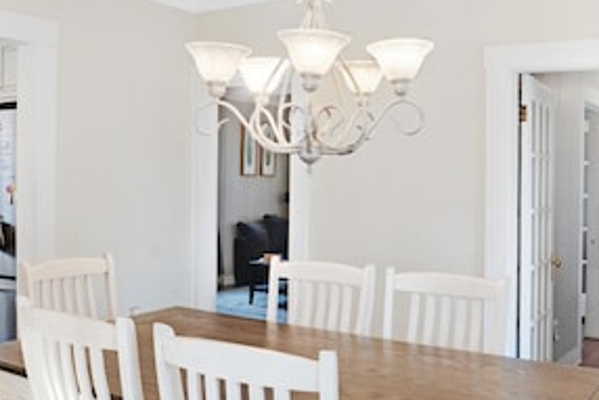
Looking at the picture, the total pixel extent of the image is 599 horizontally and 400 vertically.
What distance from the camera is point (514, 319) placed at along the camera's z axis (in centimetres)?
377

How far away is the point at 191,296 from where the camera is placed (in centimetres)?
479

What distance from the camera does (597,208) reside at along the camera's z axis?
247 inches

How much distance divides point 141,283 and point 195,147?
3.13 feet

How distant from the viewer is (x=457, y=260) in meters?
3.84

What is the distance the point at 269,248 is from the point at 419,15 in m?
4.96

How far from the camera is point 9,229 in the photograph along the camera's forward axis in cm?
456

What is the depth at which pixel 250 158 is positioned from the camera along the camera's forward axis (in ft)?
29.1

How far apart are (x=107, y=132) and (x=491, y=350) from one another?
257 centimetres

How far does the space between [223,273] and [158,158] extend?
4117 mm

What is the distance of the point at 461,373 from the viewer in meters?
2.17

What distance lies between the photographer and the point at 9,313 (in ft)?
15.1

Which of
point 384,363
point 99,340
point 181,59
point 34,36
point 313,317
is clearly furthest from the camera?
point 181,59

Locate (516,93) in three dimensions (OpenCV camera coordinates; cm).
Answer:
(107, -53, 372)

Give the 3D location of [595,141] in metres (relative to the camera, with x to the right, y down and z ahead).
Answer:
(2.46, -0.49, 6.26)

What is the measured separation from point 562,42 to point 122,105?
2.39 meters

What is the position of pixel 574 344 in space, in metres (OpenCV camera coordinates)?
(1.95, 1.03, 5.33)

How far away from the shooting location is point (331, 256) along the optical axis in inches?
168

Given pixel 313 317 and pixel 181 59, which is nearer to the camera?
pixel 313 317

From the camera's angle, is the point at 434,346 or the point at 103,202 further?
the point at 103,202

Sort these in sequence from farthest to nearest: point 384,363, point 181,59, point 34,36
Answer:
point 181,59
point 34,36
point 384,363

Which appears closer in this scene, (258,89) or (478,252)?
(258,89)

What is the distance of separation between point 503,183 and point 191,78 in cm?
210
